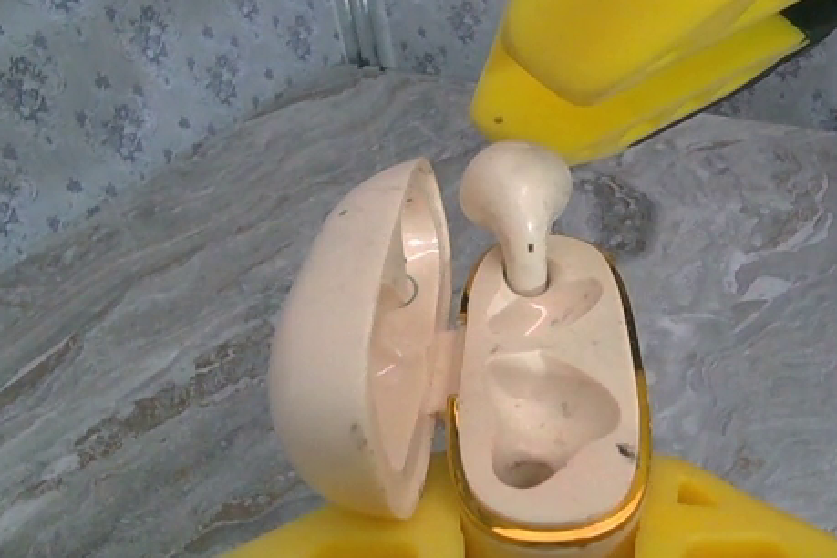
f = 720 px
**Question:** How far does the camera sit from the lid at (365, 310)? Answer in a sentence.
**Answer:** The depth is 2.7 inches.

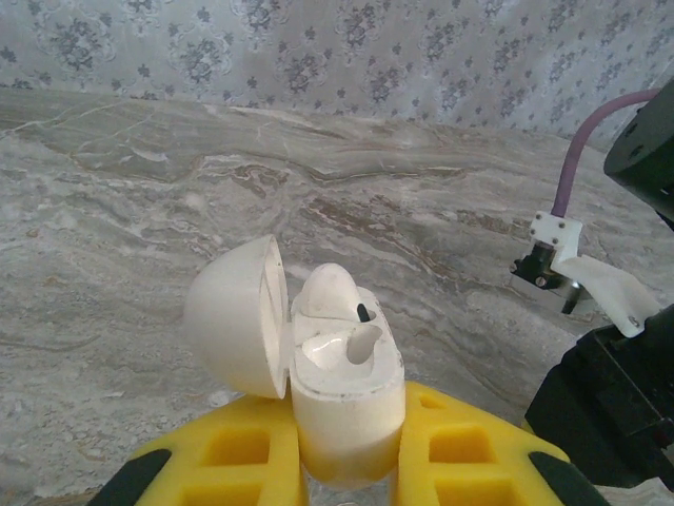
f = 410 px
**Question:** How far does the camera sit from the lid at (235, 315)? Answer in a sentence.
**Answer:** The depth is 2.6 inches.

